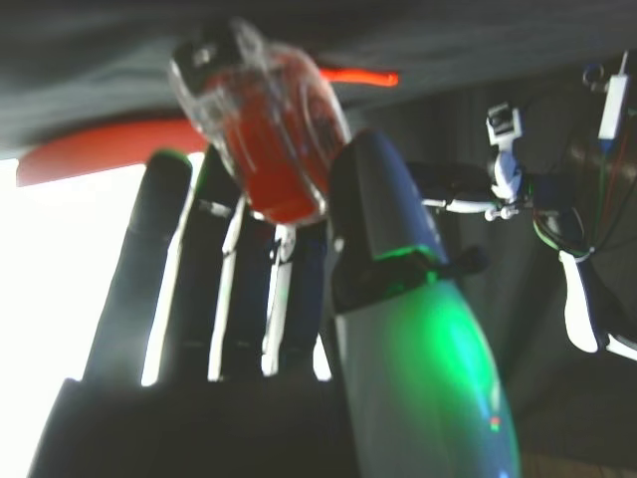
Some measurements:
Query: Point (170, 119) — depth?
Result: 27.1 cm
